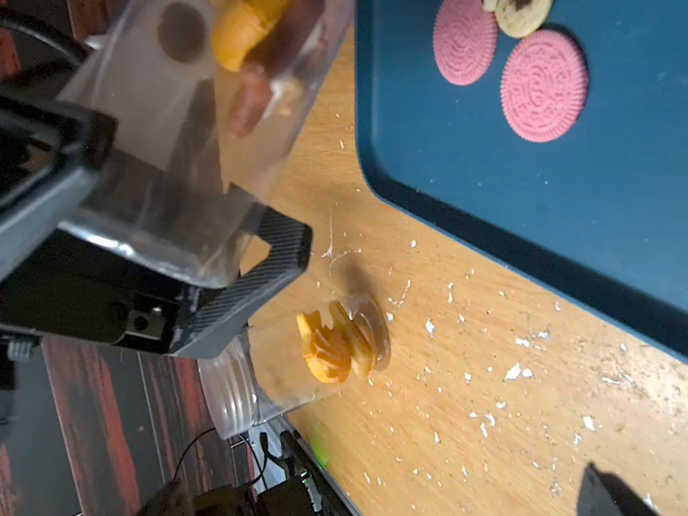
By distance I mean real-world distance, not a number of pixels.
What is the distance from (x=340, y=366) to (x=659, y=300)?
0.23 m

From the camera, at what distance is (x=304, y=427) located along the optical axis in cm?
60.3

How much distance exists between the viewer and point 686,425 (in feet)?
0.57

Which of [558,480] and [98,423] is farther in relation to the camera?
[98,423]

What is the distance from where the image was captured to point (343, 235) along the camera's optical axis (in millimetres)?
401

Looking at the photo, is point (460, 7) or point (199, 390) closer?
point (460, 7)

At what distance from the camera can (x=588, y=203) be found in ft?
0.62

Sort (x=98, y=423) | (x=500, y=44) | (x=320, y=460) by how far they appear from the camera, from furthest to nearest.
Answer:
(x=98, y=423), (x=320, y=460), (x=500, y=44)

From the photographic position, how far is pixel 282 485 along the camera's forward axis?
571 millimetres

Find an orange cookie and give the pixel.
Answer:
[269,3]

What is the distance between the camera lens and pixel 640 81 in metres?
0.16

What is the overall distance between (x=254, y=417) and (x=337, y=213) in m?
0.16

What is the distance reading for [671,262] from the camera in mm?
164

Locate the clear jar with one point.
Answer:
[238,32]

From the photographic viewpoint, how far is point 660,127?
15.7 cm

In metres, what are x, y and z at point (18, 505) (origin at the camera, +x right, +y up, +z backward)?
(-0.463, -0.329, -0.740)

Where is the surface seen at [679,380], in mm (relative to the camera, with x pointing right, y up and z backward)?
(128, -43, -174)

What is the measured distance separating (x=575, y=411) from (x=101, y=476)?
30.75 inches
